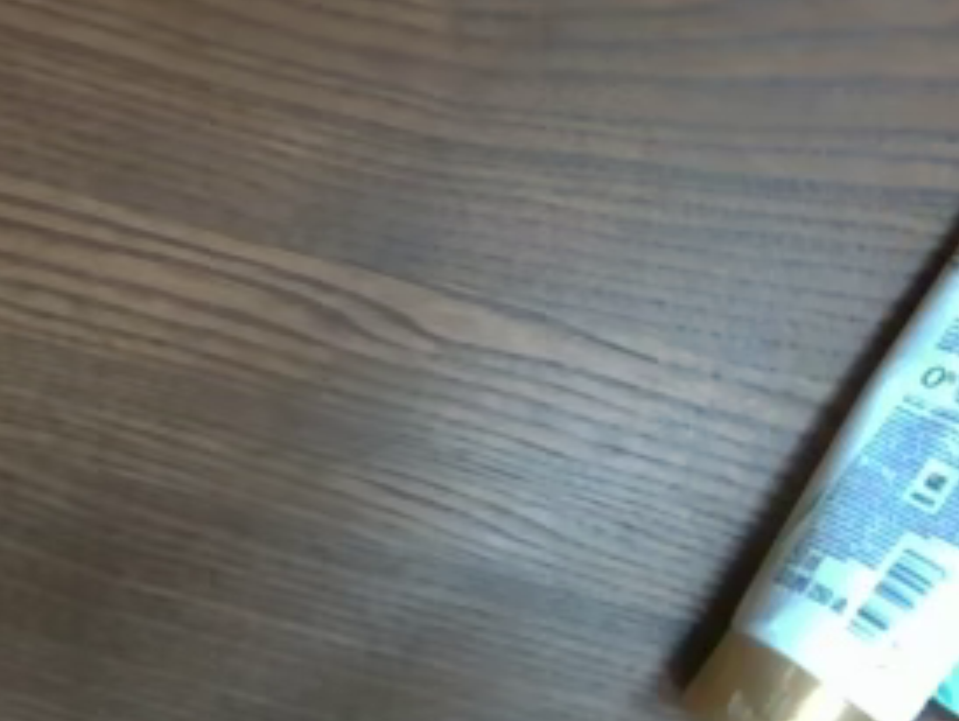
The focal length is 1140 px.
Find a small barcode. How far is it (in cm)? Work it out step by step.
Location: (911, 575)
Opposite edges: (866, 637), (927, 556)
Apparent size = sqrt((927 - 866)^2 + (637 - 556)^2) = 101 px
Physical size: about 2.5 cm
Distance from the camera = focal length * physical size / apparent size = 1140 * 2.5 / 101 = 28.2 cm
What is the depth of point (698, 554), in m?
0.315
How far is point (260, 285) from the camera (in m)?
0.311
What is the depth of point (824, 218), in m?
0.317
